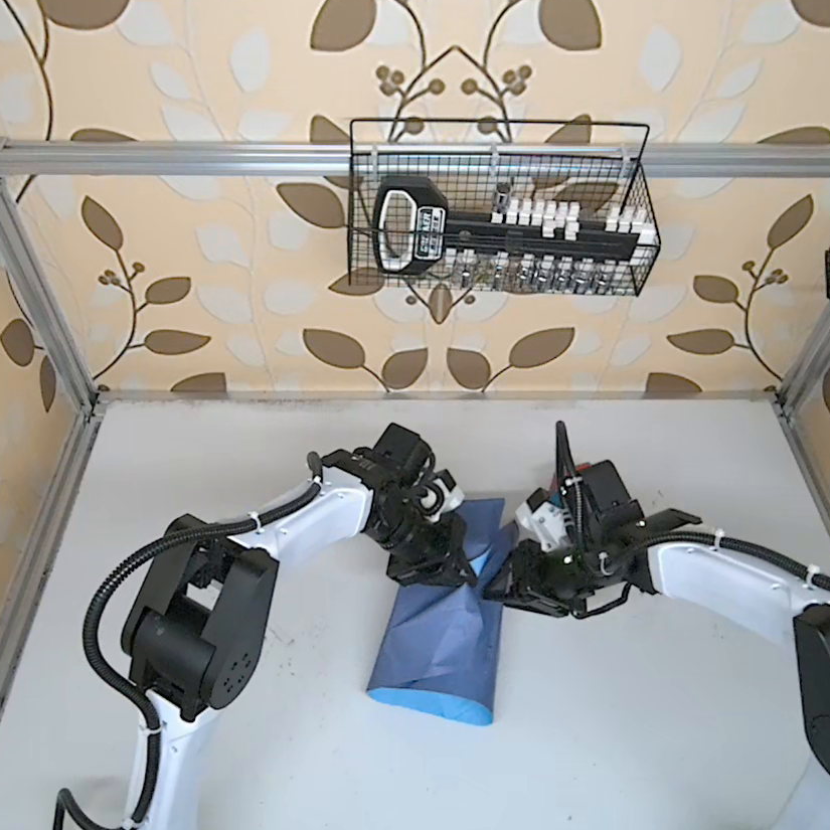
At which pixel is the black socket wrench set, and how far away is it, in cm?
(523, 244), 84.7 cm
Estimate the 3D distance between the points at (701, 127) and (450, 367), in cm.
49.1
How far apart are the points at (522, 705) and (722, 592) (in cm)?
37.5
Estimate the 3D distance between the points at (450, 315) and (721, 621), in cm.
66.9
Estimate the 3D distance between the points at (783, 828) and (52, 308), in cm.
112.1
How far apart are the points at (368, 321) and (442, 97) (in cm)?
34.8
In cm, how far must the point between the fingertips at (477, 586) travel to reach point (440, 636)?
9.0
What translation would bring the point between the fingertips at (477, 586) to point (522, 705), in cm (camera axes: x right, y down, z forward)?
5.3, 14.3, -1.8
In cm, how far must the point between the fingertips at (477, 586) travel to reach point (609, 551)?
24.8
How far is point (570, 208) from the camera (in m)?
0.823
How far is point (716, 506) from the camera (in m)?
1.093
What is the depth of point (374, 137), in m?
0.926
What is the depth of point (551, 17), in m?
0.821
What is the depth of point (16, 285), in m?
1.061
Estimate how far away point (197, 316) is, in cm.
113.6
